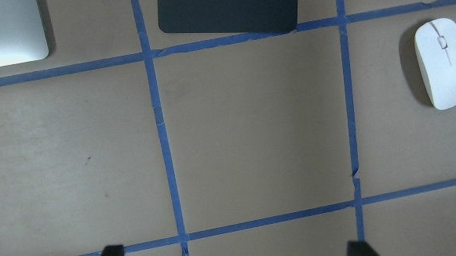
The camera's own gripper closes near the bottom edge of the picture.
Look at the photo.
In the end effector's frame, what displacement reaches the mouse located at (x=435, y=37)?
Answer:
0.263 m to the right, then 0.132 m up, then 0.287 m forward
